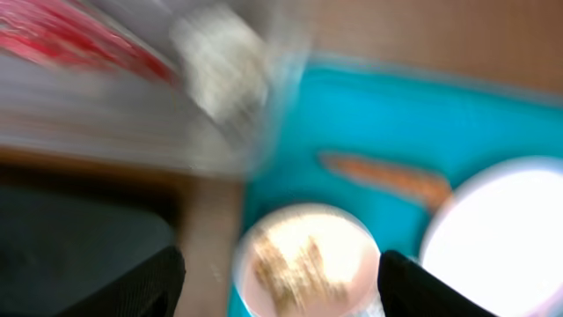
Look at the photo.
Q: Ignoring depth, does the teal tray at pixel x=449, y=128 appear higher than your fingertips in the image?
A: Yes.
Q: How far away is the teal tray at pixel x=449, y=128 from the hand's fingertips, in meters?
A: That's about 0.228m.
